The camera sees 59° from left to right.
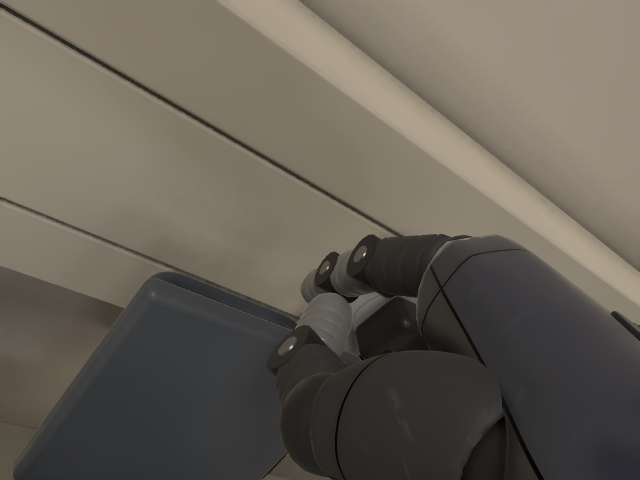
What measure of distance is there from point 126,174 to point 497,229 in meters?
0.20

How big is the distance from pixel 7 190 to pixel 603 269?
357mm

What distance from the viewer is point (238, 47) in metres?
0.22

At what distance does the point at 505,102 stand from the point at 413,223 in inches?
4.42

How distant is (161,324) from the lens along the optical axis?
0.21m

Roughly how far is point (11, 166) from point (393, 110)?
0.17 metres

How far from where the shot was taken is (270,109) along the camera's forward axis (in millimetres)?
240

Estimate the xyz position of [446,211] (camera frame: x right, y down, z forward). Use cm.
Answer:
(6.7, -1.5, 29.9)

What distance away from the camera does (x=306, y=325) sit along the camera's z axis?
0.16 m

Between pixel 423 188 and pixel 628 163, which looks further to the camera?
pixel 628 163

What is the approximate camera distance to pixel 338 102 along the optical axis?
0.24 m

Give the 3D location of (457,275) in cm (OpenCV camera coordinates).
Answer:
(3.0, 0.8, 12.4)

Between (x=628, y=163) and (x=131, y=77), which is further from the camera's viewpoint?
(x=628, y=163)

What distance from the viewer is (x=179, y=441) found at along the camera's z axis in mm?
249

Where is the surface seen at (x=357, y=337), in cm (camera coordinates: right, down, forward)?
(2.2, 5.7, 33.0)

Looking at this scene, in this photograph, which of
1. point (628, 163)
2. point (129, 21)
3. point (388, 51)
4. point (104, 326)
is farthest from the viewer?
point (104, 326)

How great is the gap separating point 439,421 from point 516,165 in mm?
328

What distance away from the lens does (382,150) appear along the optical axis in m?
0.27

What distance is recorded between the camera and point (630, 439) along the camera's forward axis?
0.07 metres

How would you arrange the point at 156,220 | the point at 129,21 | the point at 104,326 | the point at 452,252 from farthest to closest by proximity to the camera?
the point at 104,326
the point at 156,220
the point at 129,21
the point at 452,252

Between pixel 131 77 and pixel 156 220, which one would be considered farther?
pixel 156 220

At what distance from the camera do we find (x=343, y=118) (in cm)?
24.9

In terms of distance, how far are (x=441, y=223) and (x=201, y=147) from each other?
0.439 ft
